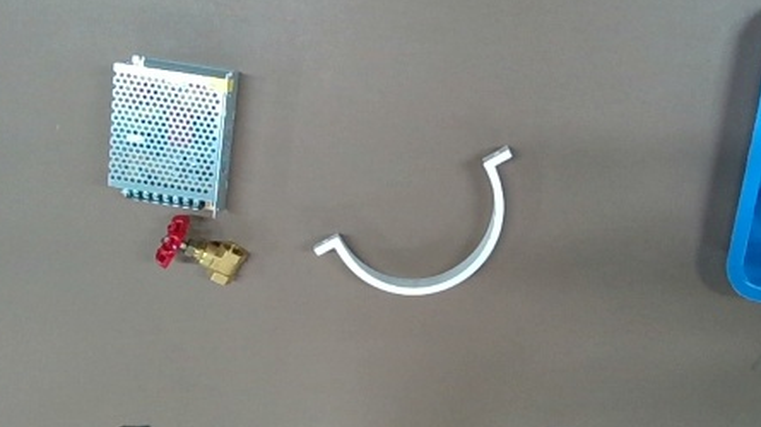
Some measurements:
With columns numbered from the right edge, is the column shift that would bring the perforated metal box seen at (173, 110) to the centre positive or negative?
Answer: negative
Between the perforated metal box seen at (173, 110) and the image centre, which has the smaller pixel x-coordinate, the object or the centre?
Answer: the object
